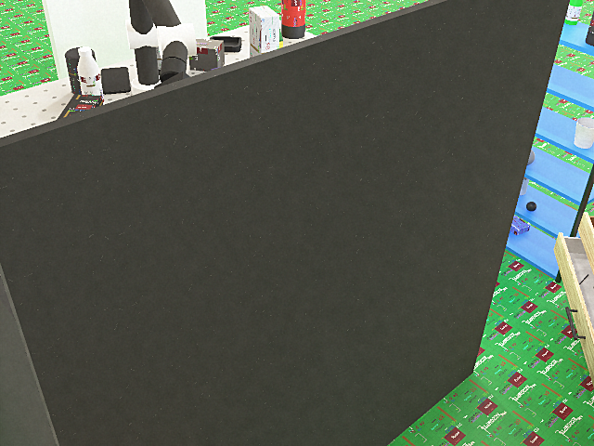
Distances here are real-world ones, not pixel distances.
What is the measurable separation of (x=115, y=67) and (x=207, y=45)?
0.906 feet

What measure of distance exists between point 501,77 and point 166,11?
29.31 inches

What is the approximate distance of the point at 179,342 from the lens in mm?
1103

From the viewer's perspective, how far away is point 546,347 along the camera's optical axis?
2308 millimetres

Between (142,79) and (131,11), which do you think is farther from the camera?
(142,79)

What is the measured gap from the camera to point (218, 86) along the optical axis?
0.908 metres

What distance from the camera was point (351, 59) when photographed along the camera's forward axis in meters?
1.067

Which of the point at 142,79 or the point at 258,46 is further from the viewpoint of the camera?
the point at 258,46

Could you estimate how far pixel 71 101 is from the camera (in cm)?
151.2

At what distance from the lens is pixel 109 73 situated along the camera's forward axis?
184.4cm

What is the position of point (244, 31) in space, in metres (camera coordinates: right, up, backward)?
(-0.169, 0.619, -2.146)

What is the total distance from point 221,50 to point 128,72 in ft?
0.876

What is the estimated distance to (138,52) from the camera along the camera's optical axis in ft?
5.502

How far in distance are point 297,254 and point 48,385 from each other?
1.566 feet

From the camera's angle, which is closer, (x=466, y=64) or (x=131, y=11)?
(x=466, y=64)

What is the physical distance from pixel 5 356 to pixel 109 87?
2.939 feet

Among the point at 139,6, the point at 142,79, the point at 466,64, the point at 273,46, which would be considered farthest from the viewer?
the point at 273,46

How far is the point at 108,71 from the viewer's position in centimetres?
185.9

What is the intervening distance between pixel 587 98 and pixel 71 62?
166.4cm

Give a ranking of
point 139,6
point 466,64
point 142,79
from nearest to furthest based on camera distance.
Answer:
point 466,64
point 139,6
point 142,79

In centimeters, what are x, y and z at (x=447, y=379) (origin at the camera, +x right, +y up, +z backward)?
(47.1, -48.8, -207.2)

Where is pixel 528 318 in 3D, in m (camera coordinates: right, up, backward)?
(0.844, -0.347, -2.421)

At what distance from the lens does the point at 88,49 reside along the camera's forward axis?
1607 mm
